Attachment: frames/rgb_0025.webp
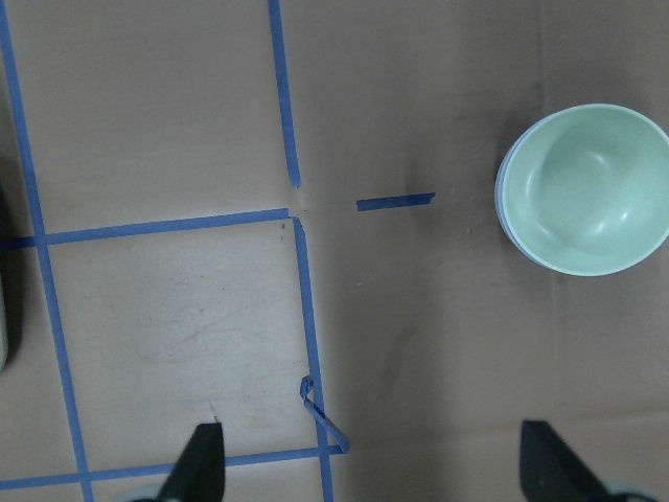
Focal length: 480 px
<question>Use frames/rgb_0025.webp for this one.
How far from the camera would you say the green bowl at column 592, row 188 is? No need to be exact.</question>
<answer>I'd estimate 441 mm.</answer>
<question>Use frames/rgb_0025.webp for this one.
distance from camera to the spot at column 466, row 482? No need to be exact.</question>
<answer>The camera is 492 mm from the spot at column 466, row 482.</answer>
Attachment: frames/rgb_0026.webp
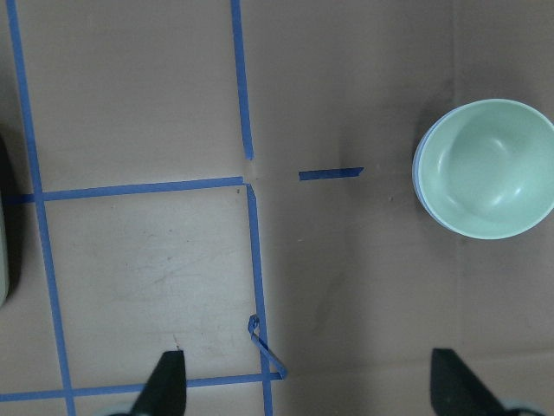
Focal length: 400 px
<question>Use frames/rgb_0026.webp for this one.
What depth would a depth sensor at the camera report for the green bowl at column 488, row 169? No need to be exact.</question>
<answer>Depth: 448 mm.</answer>
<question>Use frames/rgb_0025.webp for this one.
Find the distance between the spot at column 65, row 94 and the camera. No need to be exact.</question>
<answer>Somewhere near 434 mm.</answer>
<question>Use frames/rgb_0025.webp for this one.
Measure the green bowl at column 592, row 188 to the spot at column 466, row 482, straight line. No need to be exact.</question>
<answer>approx 314 mm</answer>
